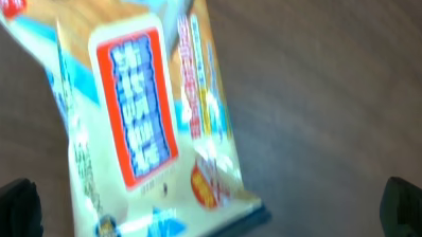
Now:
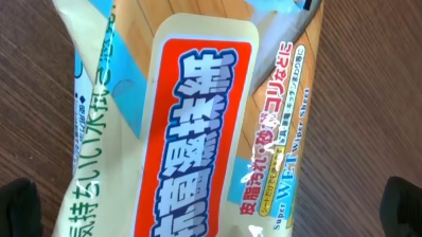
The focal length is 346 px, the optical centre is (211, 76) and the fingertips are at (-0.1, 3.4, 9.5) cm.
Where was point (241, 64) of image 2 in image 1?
[153, 41]
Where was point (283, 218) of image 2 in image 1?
[223, 133]
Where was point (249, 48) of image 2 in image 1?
[156, 30]
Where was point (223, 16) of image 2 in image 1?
[128, 18]
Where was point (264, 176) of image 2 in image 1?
[199, 108]
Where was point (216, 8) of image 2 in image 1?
[122, 15]
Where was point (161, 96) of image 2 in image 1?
[105, 78]
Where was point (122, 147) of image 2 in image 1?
[92, 115]
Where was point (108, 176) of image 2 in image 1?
[90, 134]
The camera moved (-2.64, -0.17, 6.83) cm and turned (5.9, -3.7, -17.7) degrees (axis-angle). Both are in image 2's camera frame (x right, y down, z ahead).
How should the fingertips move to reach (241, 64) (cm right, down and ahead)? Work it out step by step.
In image 1: (153, 41)
Lens distortion: small
Corrected for the turn = (153, 41) rotated by (-5.9, 3.7, 17.7) degrees = (183, 64)
Disparity in x = 183 - 241 = -58 px
Pixels from centre = 183 - 211 = -28 px
Depth = (focal length × move right - pixels from centre × move ahead) / disparity = (346 × (-2.64) - (-28) × 6.83) / (-58) = (-913.44 - (-191.24)) / (-58) = -722.2 / (-58) = 12.5 cm
Right of the camera = (x - centre x) × depth / focal length = (241 - 211) × 12.5 / 346 = 1.1 cm
Down from the camera = (y - centre y) × depth / focal length = (64 - 76) × 12.5 / 346 = -0.4 cm
From the fingertips = (right, down, depth) - fingertips = (1.1, -0.4, 12.5) - (-0.1, 3.4, 9.5) = (1.2, -3.8, 3.0) cm
Between the fingers? no
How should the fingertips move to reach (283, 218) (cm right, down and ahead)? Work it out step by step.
In image 1: (223, 133)
Lens distortion: small
Corrected for the turn = (223, 133) rotated by (-5.9, 3.7, 17.7) degrees = (222, 174)
Disparity in x = 222 - 283 = -61 px
Pixels from centre = 222 - 211 = 11 px
Depth = (focal length × move right - pixels from centre × move ahead) / disparity = (346 × (-2.64) - 11 × 6.83) / (-61) = (-913.44 - 75.13) / (-61) = -988.57 / (-61) = 16.2 cm
Right of the camera = (x - centre x) × depth / focal length = (283 - 211) × 16.2 / 346 = 3.4 cm
Down from the camera = (y - centre y) × depth / focal length = (218 - 76) × 16.2 / 346 = 6.6 cm
From the fingertips = (right, down, depth) - fingertips = (3.4, 6.6, 16.2) - (-0.1, 3.4, 9.5) = (3.5, 3.2, 6.7) cm
Between the fingers? no
